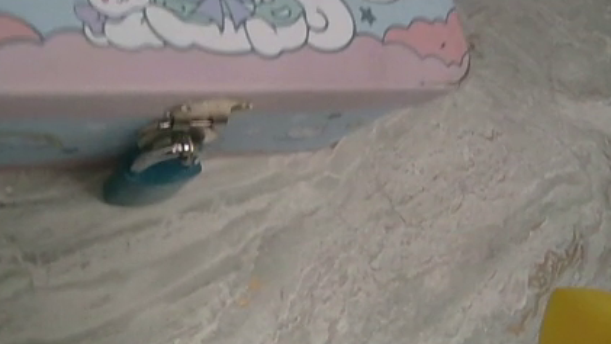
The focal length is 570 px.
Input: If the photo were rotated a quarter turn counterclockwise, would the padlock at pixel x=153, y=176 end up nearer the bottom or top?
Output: Bottom.
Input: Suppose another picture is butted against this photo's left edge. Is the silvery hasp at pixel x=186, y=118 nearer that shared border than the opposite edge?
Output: Yes.
